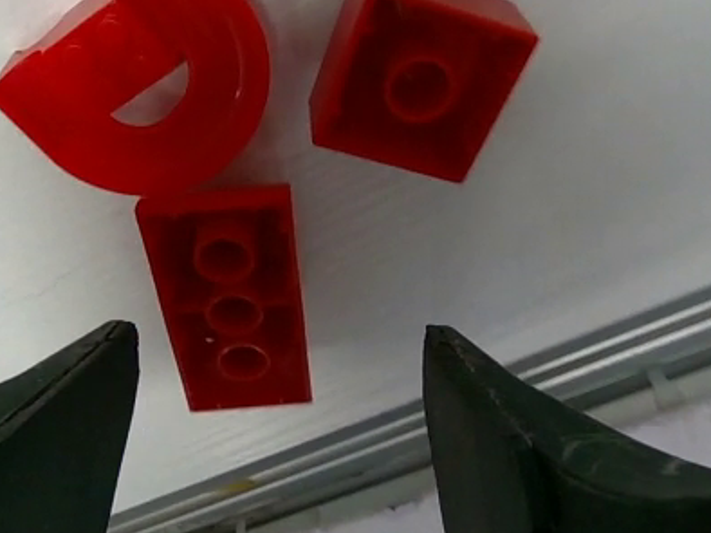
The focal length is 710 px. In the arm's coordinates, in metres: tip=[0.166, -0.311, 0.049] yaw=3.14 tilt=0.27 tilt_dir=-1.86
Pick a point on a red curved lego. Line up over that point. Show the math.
Red curved lego: pixel (177, 8)
Going straight down, the gripper lands at: (274, 300)
Error right in the picture ≈ -0.016 m
Error up in the picture ≈ 0.063 m
Picture right, in the arm's axes = (cos(yaw), sin(yaw)) = (cos(3.14), sin(3.14)) = (-1.000, 0.002)
Picture up, in the arm's axes = (-sin(yaw), cos(yaw)) = (-0.002, -1.000)
Move = error right × picture right + error up × picture up = -0.016 × (-1.000, 0.002) + 0.063 × (-0.002, -1.000) = (0.016, -0.063) m
Target = tip + move = (0.166, -0.311) + (0.016, -0.063) = (0.182, -0.374) m
Length of the move = √(0.016² + (-0.063)²) = 0.065 m
Already lined up (within 0.02 m)? 0.065 ≥ 0.02, so no
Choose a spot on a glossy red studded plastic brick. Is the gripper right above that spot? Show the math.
Glossy red studded plastic brick: pixel (426, 58)
Going straight down, the gripper lands at: (274, 300)
Error right in the picture ≈ 0.028 m
Error up in the picture ≈ 0.056 m
Picture right, in the arm's axes = (cos(yaw), sin(yaw)) = (cos(3.14), sin(3.14)) = (-1.000, 0.002)
Picture up, in the arm's axes = (-sin(yaw), cos(yaw)) = (-0.002, -1.000)
Move = error right × picture right + error up × picture up = 0.028 × (-1.000, 0.002) + 0.056 × (-0.002, -1.000) = (-0.028, -0.056) m
Target = tip + move = (0.166, -0.311) + (-0.028, -0.056) = (0.138, -0.367) m
Length of the move = √((-0.028)² + (-0.056)²) = 0.063 m
Lined up (within 0.02 m)? 0.063 ≥ 0.02, so no
